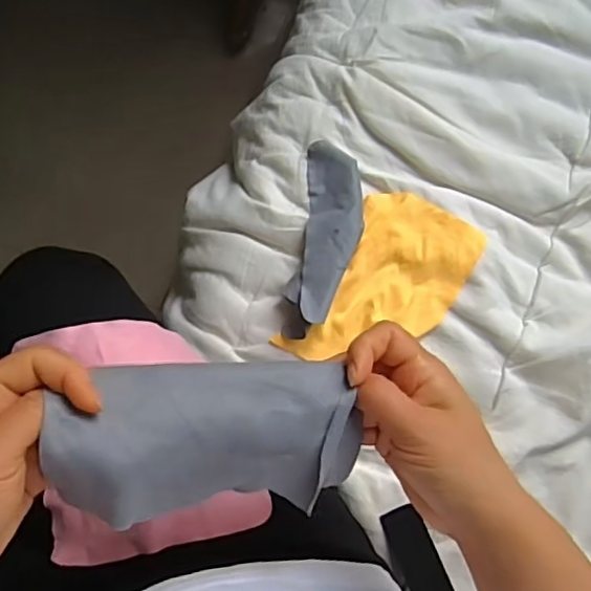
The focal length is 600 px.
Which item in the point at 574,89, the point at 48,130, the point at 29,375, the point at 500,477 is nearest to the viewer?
the point at 29,375

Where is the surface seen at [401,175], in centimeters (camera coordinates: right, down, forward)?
(9.1, -10.2, 51.5)

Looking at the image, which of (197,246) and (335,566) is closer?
(335,566)

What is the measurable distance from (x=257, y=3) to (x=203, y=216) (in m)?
0.505

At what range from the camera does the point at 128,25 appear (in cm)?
99.1

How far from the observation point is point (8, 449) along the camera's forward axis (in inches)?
10.09

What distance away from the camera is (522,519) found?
30.3 centimetres

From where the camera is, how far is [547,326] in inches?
20.24

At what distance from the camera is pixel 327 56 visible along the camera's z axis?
517 mm

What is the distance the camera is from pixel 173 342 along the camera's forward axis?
0.454m

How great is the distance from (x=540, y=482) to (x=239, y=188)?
1.183ft

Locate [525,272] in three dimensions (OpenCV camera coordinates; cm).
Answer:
(19.8, -1.9, 51.9)

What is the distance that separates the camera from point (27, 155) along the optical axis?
1040mm

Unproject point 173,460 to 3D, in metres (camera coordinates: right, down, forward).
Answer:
(-0.058, 0.078, 0.287)

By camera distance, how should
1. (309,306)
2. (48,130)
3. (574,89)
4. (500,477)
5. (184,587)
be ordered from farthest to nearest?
(48,130) > (574,89) > (309,306) > (184,587) > (500,477)

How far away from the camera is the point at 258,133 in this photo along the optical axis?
53.0 centimetres

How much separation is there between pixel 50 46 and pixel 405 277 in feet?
2.680

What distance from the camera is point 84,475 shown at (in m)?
0.269

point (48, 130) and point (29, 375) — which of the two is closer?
point (29, 375)

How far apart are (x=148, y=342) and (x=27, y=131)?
0.763 m

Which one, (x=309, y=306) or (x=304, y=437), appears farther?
(x=309, y=306)

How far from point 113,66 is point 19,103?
0.175 meters

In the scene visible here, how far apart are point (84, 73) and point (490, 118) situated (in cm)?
75.9
